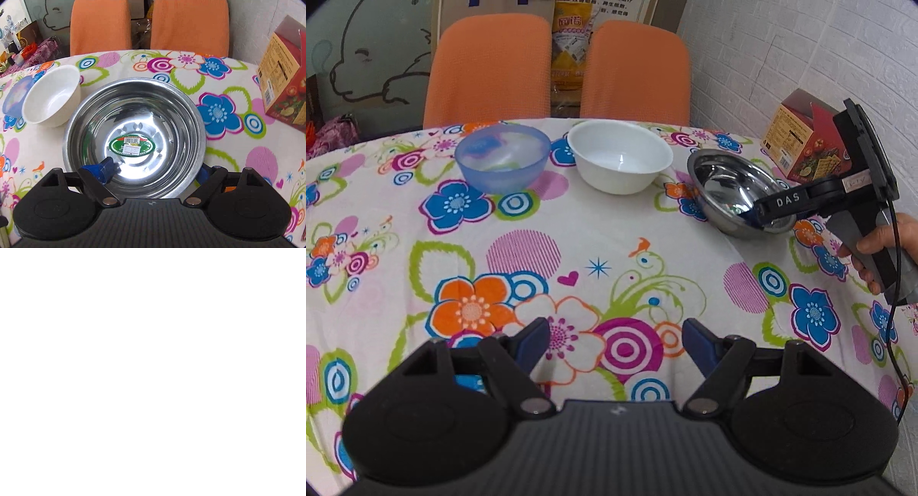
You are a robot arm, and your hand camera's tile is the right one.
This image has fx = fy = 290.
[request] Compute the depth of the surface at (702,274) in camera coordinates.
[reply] I'd say 10.2 in.
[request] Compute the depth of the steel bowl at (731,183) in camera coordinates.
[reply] I'd say 13.4 in.
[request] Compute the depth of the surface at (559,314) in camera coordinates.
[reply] I'd say 8.0 in.
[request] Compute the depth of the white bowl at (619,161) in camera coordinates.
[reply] I'd say 13.3 in.
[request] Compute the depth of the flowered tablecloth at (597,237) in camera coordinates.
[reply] I'd say 10.2 in.
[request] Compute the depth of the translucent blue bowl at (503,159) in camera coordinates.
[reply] I'd say 11.7 in.
